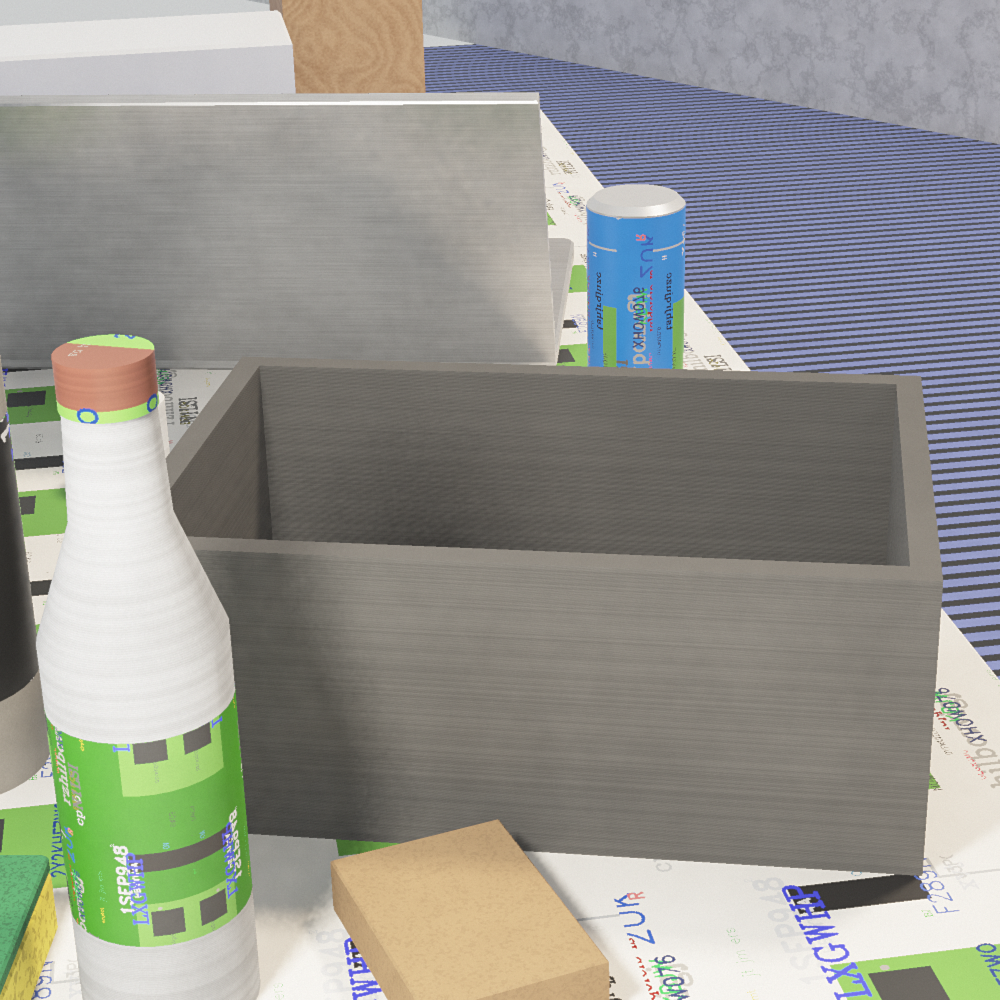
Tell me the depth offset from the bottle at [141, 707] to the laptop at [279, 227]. ~52.6 centimetres.
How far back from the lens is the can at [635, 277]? ~109.6 centimetres.
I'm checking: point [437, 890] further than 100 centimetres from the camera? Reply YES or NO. NO.
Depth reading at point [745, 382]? ~88.8 centimetres.
